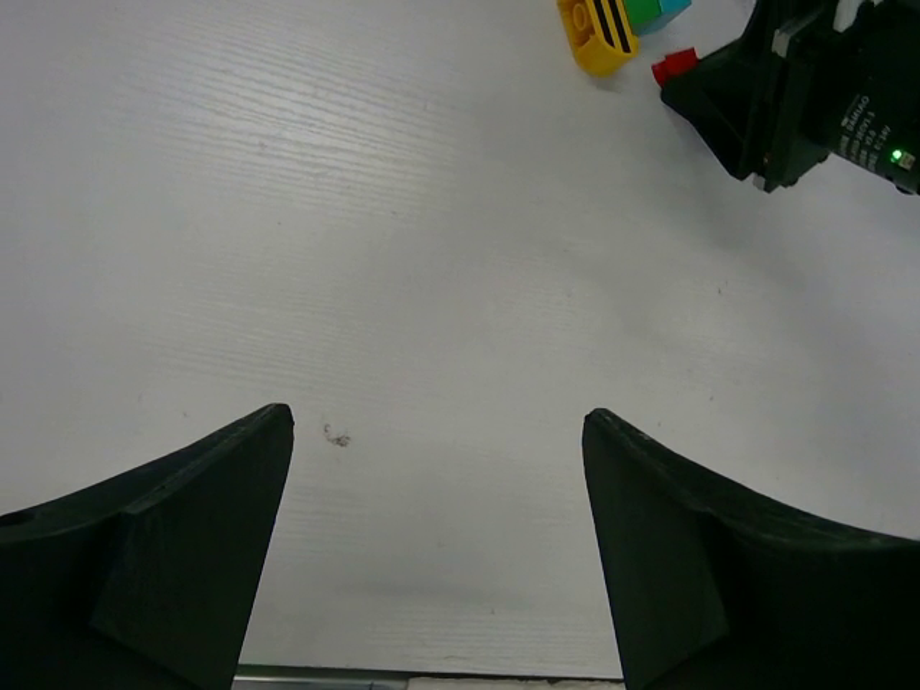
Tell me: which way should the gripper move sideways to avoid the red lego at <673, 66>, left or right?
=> Left
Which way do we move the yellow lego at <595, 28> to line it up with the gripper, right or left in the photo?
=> Left
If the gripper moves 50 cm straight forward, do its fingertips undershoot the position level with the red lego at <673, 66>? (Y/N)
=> N
